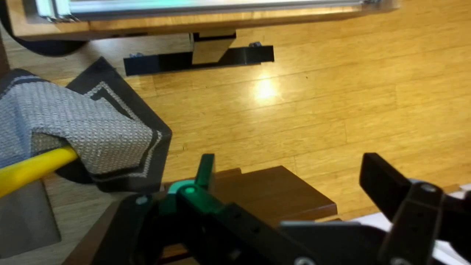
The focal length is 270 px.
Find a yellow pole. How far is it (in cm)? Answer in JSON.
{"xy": [36, 167], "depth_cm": 76.4}
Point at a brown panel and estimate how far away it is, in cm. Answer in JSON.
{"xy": [269, 195], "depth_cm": 42.3}
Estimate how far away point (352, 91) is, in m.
1.41
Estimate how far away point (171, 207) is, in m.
0.11
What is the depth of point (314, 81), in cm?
136.7
